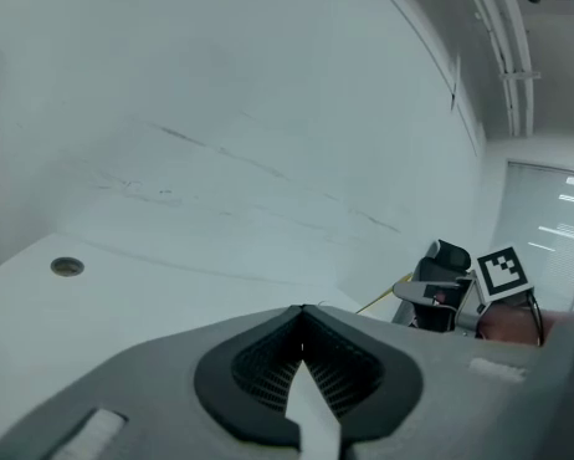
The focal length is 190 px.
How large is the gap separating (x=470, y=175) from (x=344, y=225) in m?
1.638

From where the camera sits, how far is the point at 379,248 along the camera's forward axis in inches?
31.62

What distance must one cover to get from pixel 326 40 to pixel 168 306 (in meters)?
0.850

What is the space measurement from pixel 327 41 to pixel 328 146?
36.6cm

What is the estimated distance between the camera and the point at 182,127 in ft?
1.225

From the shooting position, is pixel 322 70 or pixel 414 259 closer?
pixel 322 70

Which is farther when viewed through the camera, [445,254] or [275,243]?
[445,254]

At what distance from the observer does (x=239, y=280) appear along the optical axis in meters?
0.511

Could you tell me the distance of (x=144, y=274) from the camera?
0.363m

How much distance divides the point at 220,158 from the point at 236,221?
167 mm

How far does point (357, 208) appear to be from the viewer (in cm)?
67.2

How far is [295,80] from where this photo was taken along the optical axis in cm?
44.1

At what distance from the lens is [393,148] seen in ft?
2.224

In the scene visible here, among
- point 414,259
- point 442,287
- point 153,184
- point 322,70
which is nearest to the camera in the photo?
point 442,287

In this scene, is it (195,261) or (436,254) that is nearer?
(195,261)

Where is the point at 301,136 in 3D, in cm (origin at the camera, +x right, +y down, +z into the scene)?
(3.8, -27.2, 50.2)

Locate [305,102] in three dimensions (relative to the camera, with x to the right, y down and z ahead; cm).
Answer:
(4.6, -37.1, 47.4)

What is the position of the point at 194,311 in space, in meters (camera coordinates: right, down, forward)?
(-0.201, 0.177, 0.378)

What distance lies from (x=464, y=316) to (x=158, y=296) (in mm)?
502

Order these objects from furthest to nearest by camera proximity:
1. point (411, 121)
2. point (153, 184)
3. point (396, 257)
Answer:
1. point (396, 257)
2. point (411, 121)
3. point (153, 184)

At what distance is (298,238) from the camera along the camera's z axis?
0.595 m

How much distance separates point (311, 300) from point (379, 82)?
84.9 cm

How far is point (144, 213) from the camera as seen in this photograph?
0.391m
